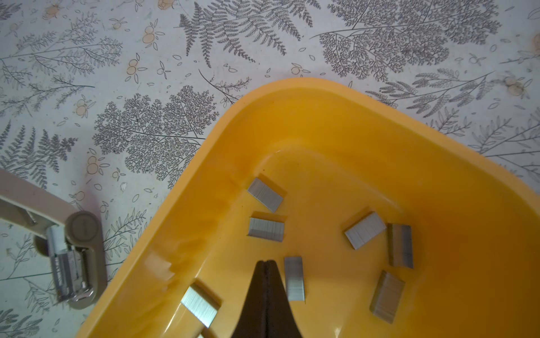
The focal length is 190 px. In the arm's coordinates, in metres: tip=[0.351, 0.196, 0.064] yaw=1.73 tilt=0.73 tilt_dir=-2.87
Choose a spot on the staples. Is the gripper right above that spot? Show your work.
Staples: pixel (294, 278)
Where the gripper would land: (271, 254)
Gap right in the picture ≈ 0.016 m
Gap up in the picture ≈ -0.014 m
Picture right, in the arm's axes = (cos(yaw), sin(yaw)) = (cos(1.73), sin(1.73)) = (-0.159, 0.987)
Picture up, in the arm's axes = (-sin(yaw), cos(yaw)) = (-0.987, -0.159)
Move = gap right * picture right + gap up * picture up = 0.016 * (-0.159, 0.987) + (-0.014) * (-0.987, -0.159) = (0.011, 0.018) m
Goal = tip + move = (0.351, 0.196) + (0.011, 0.018) = (0.362, 0.214) m
Length of the move = sqrt(0.011^2 + 0.018^2) = 0.021 m
Lined up (within 0.02 m)? 0.021 >= 0.02, so no
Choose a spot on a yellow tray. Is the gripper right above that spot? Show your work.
Yellow tray: pixel (321, 87)
Where the gripper would land: (271, 254)
Gap right in the picture ≈ 0.032 m
Gap up in the picture ≈ 0.084 m
Picture right, in the arm's axes = (cos(yaw), sin(yaw)) = (cos(1.73), sin(1.73)) = (-0.159, 0.987)
Picture up, in the arm's axes = (-sin(yaw), cos(yaw)) = (-0.987, -0.159)
Move = gap right * picture right + gap up * picture up = 0.032 * (-0.159, 0.987) + 0.084 * (-0.987, -0.159) = (-0.088, 0.018) m
Goal = tip + move = (0.351, 0.196) + (-0.088, 0.018) = (0.263, 0.214) m
Length of the move = sqrt((-0.088)^2 + 0.018^2) = 0.090 m
Lined up (within 0.02 m)? 0.090 >= 0.02, so no
